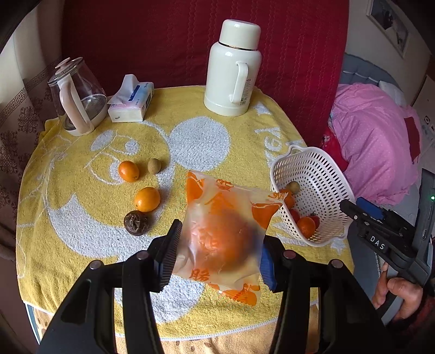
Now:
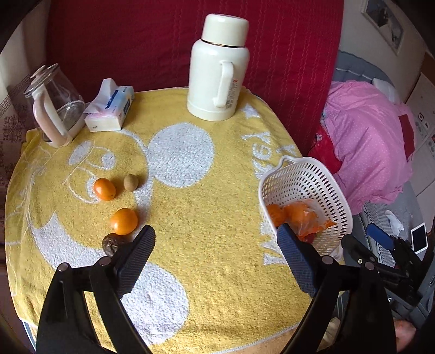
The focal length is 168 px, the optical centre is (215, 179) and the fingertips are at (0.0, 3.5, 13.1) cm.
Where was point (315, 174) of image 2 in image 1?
[321, 163]
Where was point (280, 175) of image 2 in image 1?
[288, 162]
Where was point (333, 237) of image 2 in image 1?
[338, 221]
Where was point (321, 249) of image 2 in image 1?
[325, 232]
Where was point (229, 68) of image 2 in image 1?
[244, 68]
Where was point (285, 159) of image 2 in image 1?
[293, 147]
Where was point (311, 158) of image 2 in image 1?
[317, 148]
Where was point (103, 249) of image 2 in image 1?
[125, 226]
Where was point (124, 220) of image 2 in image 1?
[147, 197]
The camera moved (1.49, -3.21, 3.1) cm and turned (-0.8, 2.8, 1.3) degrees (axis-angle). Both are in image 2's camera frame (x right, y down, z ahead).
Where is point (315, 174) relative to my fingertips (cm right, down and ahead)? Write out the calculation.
Same point in image 1: (321, 163)
Lens distortion: too large to triangulate
Estimated depth ≈ 27.9 cm
Right of the camera ≈ 19.0 cm
Down from the camera ≈ -1.0 cm
From the fingertips = (right, down, depth) − fingertips = (19.0, -1.0, 27.9) − (0.0, 3.5, 13.1) = (19.0, -4.5, 14.8) cm
Is that point where the fingertips would close? no
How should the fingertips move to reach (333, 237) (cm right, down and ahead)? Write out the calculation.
Same point in image 1: (338, 221)
Lens distortion: too large to triangulate
Estimated depth ≈ 23.1 cm
Right of the camera ≈ 21.0 cm
Down from the camera ≈ 10.2 cm
From the fingertips = (right, down, depth) − fingertips = (21.0, 10.2, 23.1) − (0.0, 3.5, 13.1) = (21.0, 6.7, 10.0) cm
Is that point where the fingertips would close? no
